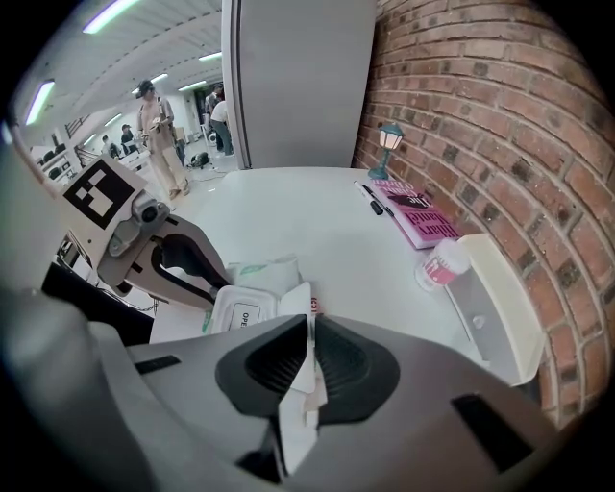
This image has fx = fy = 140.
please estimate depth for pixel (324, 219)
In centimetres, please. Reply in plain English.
Pixel (324, 219) lies at roughly 29.0 centimetres from the camera.
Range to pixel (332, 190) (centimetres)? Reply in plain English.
Measured from the camera, pixel (332, 190) is 37.0 centimetres away.
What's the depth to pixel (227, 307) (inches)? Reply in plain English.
The distance between the lens and pixel (227, 307) is 5.2 inches.
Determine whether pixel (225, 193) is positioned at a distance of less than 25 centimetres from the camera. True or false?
false
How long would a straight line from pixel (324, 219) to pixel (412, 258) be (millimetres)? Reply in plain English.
The vector from pixel (324, 219) to pixel (412, 258) has a length of 185 millimetres.
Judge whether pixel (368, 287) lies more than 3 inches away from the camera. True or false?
true
